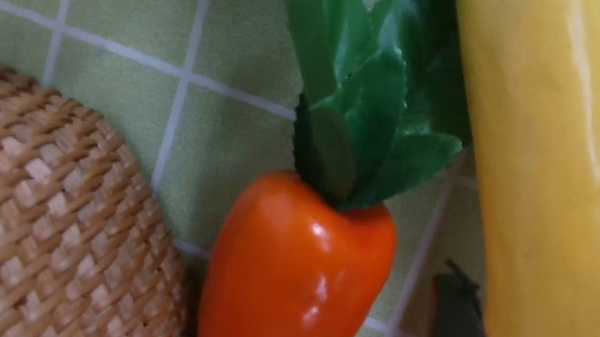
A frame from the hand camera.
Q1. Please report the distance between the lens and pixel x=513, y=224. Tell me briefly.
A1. Estimated at 13 centimetres.

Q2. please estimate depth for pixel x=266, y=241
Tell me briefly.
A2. 14 centimetres or so.

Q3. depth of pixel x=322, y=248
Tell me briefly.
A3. 14 centimetres or so.

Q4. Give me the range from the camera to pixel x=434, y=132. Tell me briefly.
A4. 14 centimetres, roughly.

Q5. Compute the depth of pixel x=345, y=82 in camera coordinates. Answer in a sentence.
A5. I'd estimate 13 centimetres.

